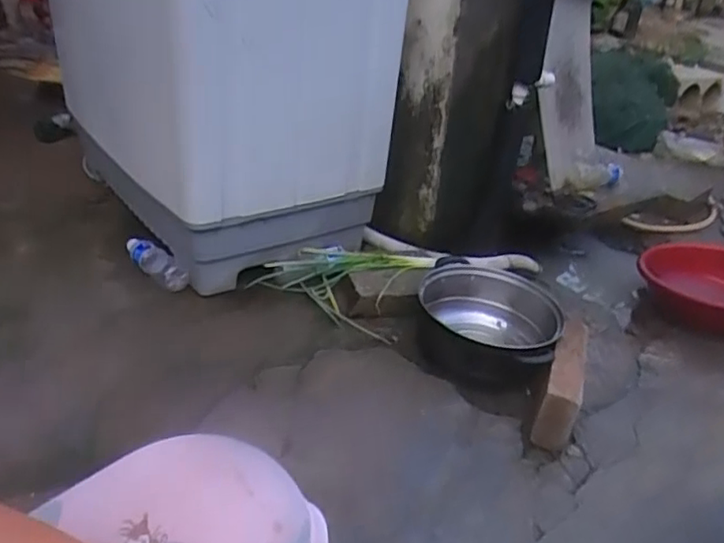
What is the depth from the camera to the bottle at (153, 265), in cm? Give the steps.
Edges: (127, 240), (186, 286)
Real size parallel to the image plane ≈ 17.0 cm
Apparent size = √((186 − 127)² + (286 − 240)²) = 75 px
Focal length ≈ 630 px
Distance from the camera = focal length × real size ÷ apparent size = 630 × 17.0 ÷ 75 = 142.8 cm
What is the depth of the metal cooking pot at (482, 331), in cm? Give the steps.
Edges: (419, 323), (564, 323)
Real size parallel to the image plane ≈ 30.4 cm
Apparent size = 564 − 419 = 145 px
Distance from the camera = focal length × real size ÷ apparent size = 630 × 30.4 ÷ 145 = 132.1 cm
